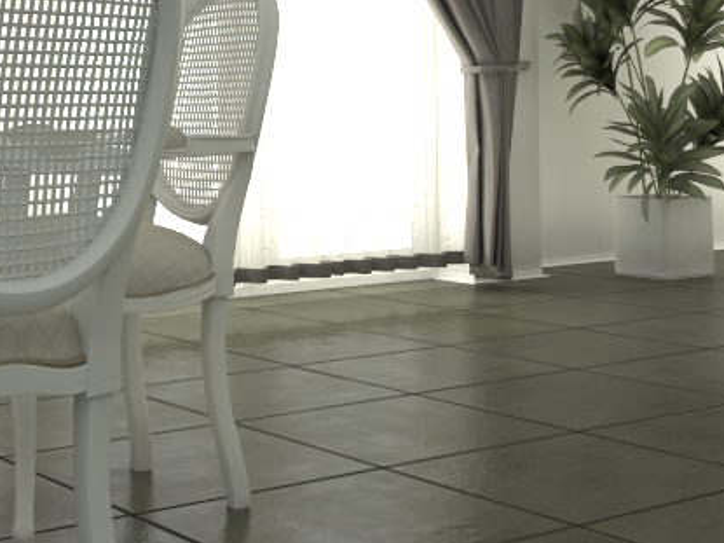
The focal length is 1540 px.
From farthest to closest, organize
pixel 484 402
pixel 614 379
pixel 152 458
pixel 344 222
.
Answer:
1. pixel 344 222
2. pixel 614 379
3. pixel 484 402
4. pixel 152 458

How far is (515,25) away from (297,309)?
1632 mm

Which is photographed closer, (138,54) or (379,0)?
(138,54)

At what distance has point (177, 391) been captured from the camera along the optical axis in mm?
4313

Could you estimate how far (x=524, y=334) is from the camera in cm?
531

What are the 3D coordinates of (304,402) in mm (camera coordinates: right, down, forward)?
(-153, 341, 4151)

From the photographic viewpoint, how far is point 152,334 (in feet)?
17.7

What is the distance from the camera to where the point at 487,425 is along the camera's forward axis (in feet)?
12.6

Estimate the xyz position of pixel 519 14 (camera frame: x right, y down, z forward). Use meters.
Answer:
(0.68, -1.11, 6.59)

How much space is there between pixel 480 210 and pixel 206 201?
11.1ft

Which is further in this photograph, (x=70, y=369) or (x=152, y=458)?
(x=152, y=458)

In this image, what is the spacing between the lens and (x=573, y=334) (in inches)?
209

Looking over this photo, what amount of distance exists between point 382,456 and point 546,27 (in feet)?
13.9

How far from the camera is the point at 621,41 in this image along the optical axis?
716 centimetres

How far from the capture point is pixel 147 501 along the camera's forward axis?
124 inches

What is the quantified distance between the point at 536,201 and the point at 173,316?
1.96 metres

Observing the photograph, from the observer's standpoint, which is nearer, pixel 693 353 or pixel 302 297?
pixel 693 353

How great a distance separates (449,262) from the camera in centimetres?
668

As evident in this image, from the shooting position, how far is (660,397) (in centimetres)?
419

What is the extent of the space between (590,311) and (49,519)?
3.22 metres

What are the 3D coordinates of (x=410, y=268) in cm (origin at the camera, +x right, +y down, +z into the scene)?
(20, -2, 645)

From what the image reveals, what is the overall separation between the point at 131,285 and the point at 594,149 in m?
5.07

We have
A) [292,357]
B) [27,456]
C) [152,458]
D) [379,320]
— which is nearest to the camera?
[27,456]
